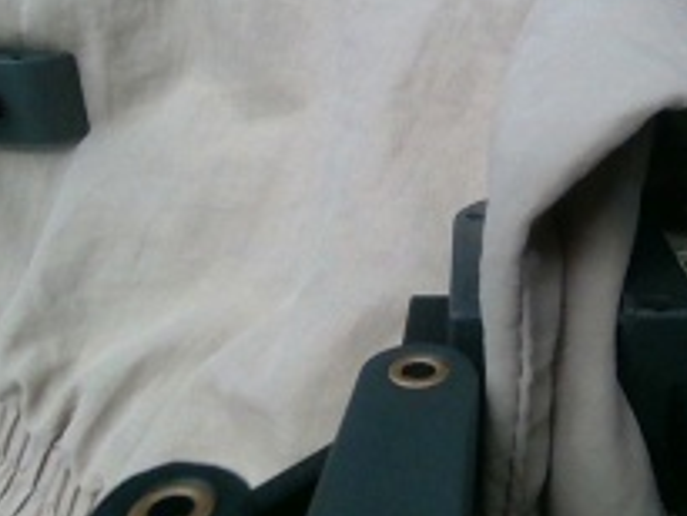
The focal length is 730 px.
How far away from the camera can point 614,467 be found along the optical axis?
71 millimetres

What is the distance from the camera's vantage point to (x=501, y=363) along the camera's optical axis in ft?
0.246

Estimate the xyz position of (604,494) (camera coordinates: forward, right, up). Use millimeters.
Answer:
(71, 26, -24)

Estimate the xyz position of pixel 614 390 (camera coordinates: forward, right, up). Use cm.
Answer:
(7.4, 2.9, -1.4)

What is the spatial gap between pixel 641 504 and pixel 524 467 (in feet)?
0.040

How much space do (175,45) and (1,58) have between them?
45 millimetres

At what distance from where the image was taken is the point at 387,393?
2.75 inches

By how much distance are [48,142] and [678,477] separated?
0.174 meters

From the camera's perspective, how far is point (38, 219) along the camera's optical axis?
0.197 metres

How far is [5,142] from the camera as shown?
201mm

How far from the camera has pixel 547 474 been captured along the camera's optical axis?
0.249 feet

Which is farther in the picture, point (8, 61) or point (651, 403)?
point (8, 61)

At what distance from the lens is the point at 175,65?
181mm

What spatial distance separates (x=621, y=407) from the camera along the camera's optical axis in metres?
0.074

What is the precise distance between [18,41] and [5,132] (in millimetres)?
23

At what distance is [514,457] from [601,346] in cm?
1.5

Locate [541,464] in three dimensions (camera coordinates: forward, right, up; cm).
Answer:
(7.5, 2.1, -2.2)

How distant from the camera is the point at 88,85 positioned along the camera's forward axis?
19.3cm

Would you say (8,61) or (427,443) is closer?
(427,443)
